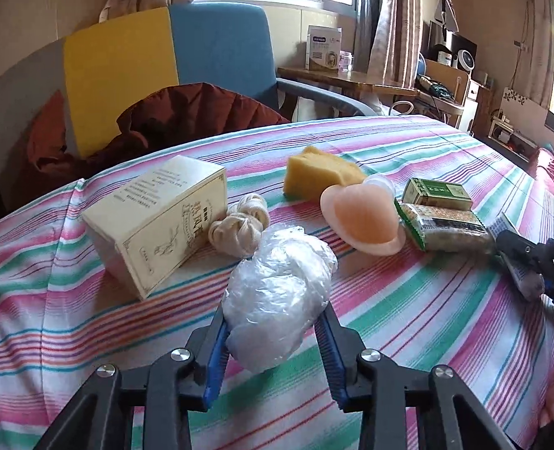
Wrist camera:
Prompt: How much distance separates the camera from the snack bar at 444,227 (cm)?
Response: Somewhere near 17.5 cm.

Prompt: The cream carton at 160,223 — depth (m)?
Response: 0.136 m or so.

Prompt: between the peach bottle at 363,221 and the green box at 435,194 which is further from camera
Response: The green box is farther.

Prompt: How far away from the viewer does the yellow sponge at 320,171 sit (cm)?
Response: The yellow sponge at 320,171 sits about 21.6 cm away.

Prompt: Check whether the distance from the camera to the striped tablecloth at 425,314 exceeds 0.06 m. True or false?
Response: true

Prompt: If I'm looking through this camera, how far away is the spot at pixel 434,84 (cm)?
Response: About 128.9 cm from the camera.

